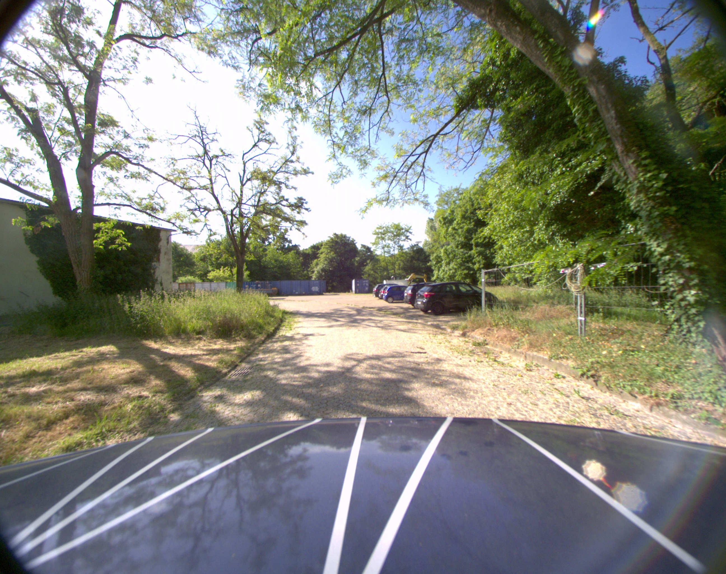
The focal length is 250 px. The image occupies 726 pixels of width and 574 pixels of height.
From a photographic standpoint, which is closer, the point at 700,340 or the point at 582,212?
the point at 700,340

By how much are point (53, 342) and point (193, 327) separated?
4.00m

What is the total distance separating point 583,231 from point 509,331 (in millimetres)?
2812

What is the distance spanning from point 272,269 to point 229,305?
56711 mm

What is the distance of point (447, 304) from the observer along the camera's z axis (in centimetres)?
1283

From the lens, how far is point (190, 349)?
724 cm

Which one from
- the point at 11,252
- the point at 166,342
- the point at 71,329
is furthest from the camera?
the point at 11,252

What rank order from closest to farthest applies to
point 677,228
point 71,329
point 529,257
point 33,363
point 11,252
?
point 677,228 < point 33,363 < point 71,329 < point 11,252 < point 529,257

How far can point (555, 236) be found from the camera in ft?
16.8

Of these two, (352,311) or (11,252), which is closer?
(11,252)

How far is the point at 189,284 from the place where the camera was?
4121 cm

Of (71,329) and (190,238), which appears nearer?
(71,329)

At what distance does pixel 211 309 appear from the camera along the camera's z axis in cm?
892

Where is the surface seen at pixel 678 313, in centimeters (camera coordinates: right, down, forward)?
(335, 25, 272)

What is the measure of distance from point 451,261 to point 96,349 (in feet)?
120

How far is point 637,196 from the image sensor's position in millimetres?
2740

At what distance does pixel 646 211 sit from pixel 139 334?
37.8 ft

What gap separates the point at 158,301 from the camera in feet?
32.6

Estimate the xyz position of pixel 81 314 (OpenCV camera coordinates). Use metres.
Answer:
(-9.42, 0.81, 8.48)

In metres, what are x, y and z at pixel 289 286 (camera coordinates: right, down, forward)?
(-12.74, -0.51, 43.16)

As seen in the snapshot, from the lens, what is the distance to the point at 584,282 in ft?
14.1

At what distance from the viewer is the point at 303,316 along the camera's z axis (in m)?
14.8

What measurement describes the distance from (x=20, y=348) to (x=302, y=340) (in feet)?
25.3
